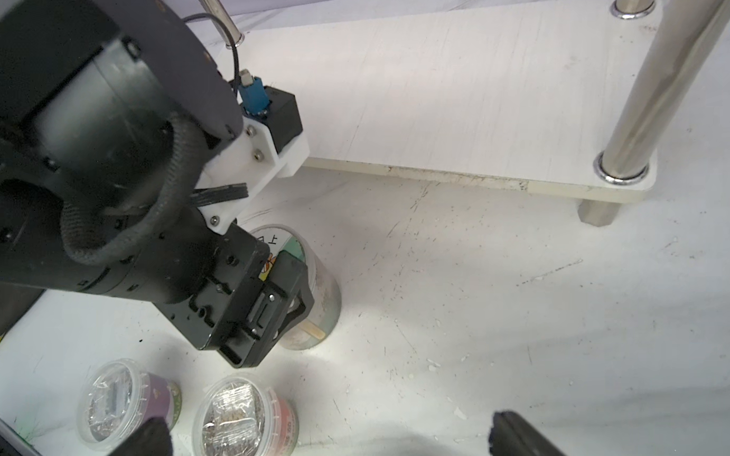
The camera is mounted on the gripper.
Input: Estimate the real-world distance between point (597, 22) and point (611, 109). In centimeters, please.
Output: About 9.7 cm apart.
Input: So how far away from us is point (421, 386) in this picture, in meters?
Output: Approximately 0.297 m.
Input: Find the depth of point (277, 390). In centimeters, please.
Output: 32.3 cm, roughly.
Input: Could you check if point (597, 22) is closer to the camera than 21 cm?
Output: No.
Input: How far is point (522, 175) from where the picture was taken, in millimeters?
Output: Its depth is about 289 mm.
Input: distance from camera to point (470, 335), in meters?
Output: Estimated at 0.306 m.
